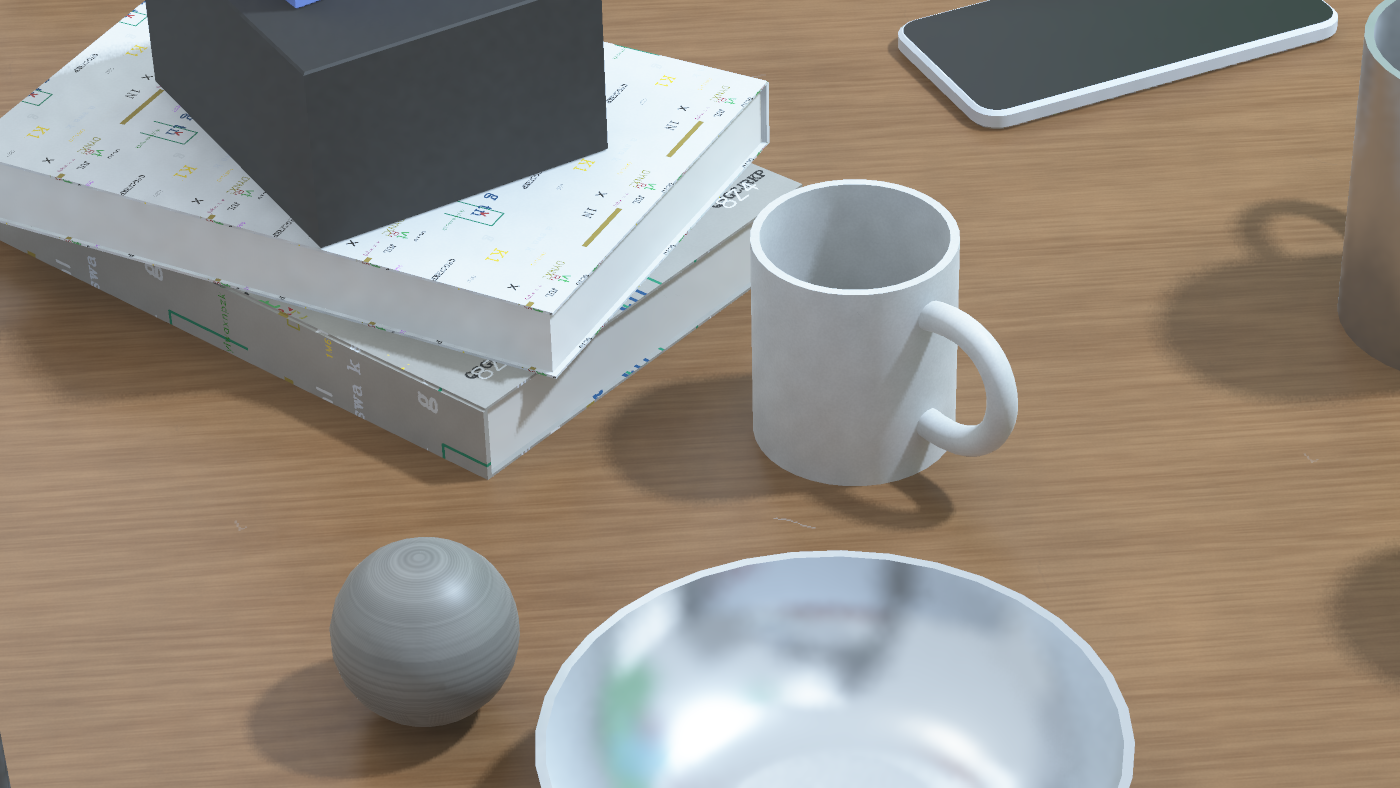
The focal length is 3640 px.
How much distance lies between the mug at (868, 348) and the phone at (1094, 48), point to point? 0.28 m.
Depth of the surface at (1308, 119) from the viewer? 1.36 m.
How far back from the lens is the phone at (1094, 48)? 1.39 m.
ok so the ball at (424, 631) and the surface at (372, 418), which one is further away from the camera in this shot The surface at (372, 418).
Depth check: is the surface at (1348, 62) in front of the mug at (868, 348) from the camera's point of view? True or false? False.
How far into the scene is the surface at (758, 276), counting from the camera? 1.16 m.
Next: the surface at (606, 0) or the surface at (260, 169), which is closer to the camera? The surface at (260, 169).
